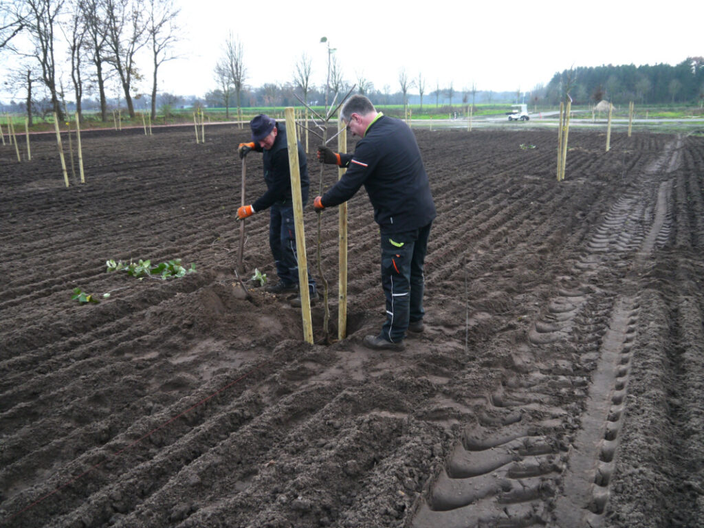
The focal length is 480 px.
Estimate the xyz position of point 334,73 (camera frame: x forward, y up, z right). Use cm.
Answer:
(400, 159, -15)

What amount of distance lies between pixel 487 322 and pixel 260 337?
2.21m

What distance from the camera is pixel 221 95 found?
55312 mm

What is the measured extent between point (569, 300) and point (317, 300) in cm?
280

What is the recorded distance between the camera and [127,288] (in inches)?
222

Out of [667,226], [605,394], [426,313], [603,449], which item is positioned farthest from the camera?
[667,226]

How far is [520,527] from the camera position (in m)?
2.43

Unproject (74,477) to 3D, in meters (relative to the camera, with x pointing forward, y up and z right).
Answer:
(2.77, -1.23, -1.60)

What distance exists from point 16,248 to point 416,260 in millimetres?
6266

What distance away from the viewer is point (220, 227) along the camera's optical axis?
325 inches

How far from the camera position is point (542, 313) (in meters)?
5.00

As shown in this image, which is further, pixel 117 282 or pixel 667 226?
pixel 667 226

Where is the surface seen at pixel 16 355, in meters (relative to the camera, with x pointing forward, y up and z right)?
(4.23, -0.80, -2.96)

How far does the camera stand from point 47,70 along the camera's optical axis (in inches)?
1373

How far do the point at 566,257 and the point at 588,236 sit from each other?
4.25ft

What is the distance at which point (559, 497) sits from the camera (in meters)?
2.62

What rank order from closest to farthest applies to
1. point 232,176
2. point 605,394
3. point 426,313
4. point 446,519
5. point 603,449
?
1. point 446,519
2. point 603,449
3. point 605,394
4. point 426,313
5. point 232,176

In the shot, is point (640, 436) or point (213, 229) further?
point (213, 229)

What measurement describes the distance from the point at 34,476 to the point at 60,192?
10.0 meters

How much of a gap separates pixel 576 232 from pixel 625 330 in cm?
368

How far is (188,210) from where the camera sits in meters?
9.50

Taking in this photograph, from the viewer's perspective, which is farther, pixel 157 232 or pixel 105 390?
pixel 157 232

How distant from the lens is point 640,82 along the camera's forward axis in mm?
56438
